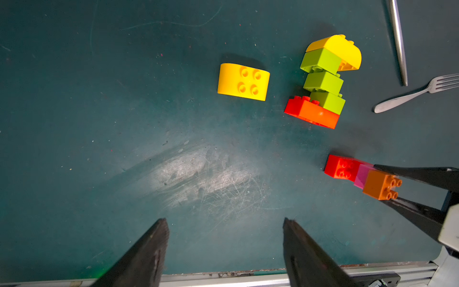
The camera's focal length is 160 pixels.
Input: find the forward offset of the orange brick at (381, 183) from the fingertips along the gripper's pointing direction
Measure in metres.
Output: ~0.099 m
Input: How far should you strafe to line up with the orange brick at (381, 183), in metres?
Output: right by 0.201 m
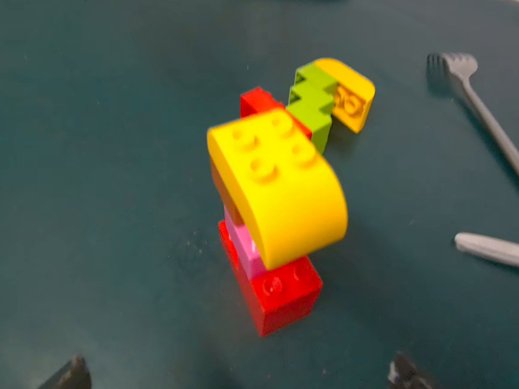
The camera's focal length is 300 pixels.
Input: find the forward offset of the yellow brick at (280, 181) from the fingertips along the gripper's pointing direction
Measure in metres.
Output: ~0.042 m
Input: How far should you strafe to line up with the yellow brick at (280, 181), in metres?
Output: right by 0.017 m
